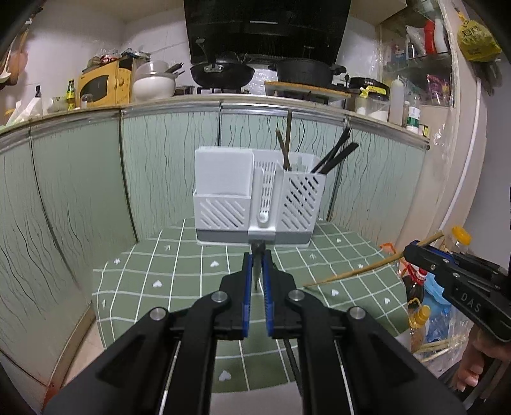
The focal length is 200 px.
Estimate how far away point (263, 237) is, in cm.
38.1
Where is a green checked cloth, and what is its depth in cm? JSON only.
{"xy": [167, 271], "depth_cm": 30.8}
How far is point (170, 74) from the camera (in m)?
0.588
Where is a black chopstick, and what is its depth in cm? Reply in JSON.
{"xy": [352, 146], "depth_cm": 28.1}
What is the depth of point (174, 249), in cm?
36.6
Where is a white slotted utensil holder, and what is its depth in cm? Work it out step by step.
Position in the image: (279, 211)
Endpoints: (193, 196), (321, 197)
Size in pixels = sqrt((321 - 193)**2 + (197 - 196)**2) = 128 px
True size ~ 23.5 cm
Distance = focal length * true size / size in pixels = 200 * 23.5 / 128 = 36.7 cm
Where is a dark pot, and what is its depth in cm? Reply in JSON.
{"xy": [313, 72], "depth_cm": 70.5}
